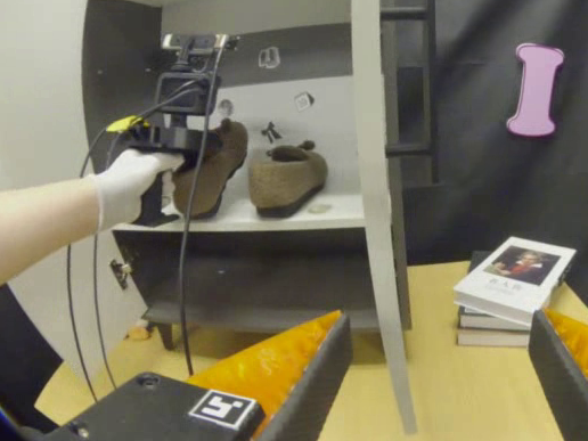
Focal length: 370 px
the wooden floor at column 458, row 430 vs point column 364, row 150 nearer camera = Point column 364, row 150.
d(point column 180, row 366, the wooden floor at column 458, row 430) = 19.8 in.
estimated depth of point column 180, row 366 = 25.3 in.
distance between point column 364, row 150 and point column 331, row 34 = 22.9 in.
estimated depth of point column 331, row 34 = 25.4 in.
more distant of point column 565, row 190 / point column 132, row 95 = Point column 565, row 190.
